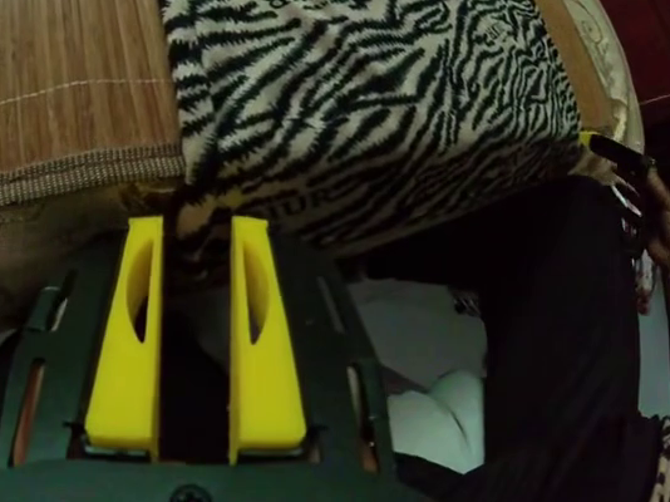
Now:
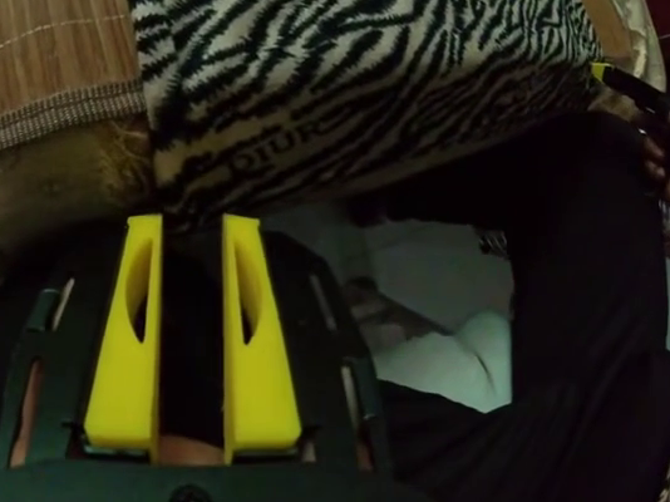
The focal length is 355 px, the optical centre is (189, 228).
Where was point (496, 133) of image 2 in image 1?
[480, 204]
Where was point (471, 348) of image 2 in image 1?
[446, 405]
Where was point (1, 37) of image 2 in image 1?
[36, 84]
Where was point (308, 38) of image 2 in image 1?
[325, 111]
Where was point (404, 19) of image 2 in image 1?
[410, 99]
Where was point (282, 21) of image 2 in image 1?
[304, 95]
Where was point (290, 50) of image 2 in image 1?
[310, 122]
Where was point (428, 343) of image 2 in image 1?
[405, 400]
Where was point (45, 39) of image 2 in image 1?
[81, 95]
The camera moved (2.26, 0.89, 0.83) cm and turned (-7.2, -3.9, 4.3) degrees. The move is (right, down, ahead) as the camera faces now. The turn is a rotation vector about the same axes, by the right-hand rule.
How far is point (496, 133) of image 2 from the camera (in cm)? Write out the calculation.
Match in image 1: (480, 204)
Lens distortion: too large to triangulate
Depth by eye ≈ 29.1 cm
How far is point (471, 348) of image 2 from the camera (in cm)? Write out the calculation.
Match in image 1: (446, 405)
Lens distortion: too large to triangulate
Depth by eye ≈ 37.3 cm
